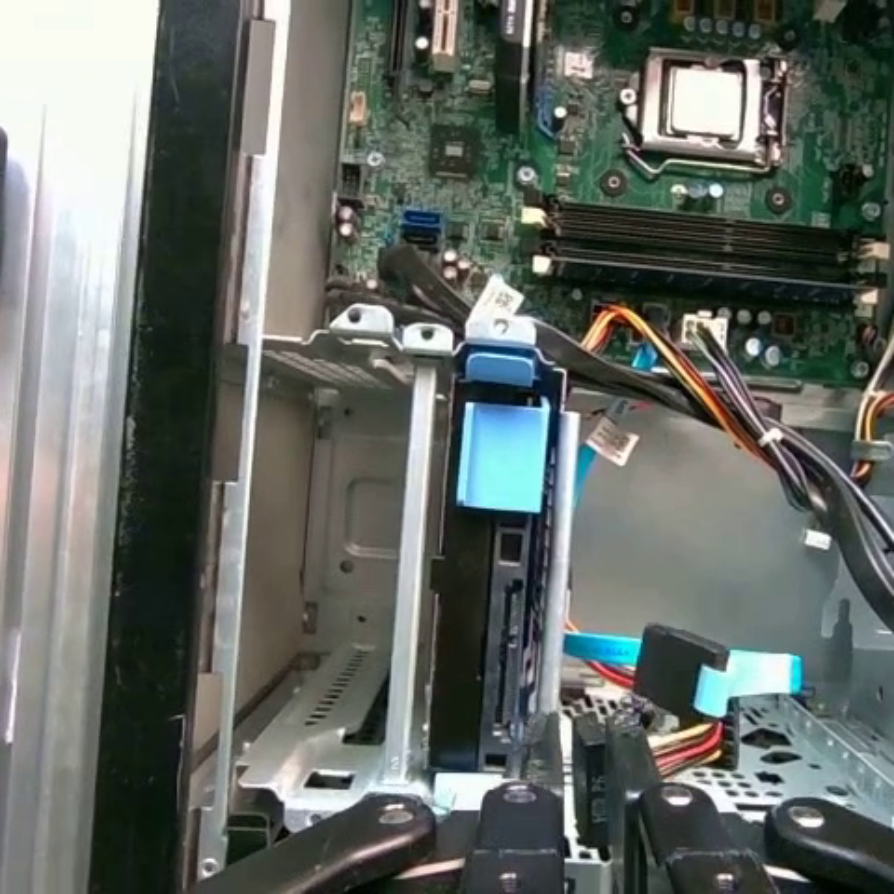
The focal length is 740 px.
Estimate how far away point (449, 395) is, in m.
0.190
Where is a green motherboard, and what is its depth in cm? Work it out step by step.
Pixel: (431, 149)
Edge pixels: (341, 158), (886, 195)
Apparent span = √((886 − 341)² + (195 − 158)²) = 546 px
Actual span ≈ 24.5 cm
Depth = focal length × actual span ÷ apparent span = 740 × 24.5 ÷ 546 = 33.2 cm
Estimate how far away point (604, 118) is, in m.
0.325
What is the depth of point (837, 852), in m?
0.098
